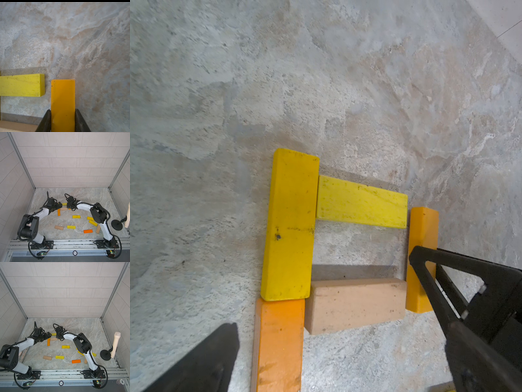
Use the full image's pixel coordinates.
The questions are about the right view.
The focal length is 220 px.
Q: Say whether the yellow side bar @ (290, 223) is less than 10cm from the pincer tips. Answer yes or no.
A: Yes.
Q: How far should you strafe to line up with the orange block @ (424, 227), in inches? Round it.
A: 3in right.
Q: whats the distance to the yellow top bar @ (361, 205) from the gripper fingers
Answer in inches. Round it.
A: 3in.
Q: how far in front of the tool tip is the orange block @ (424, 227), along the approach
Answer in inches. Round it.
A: 4in.
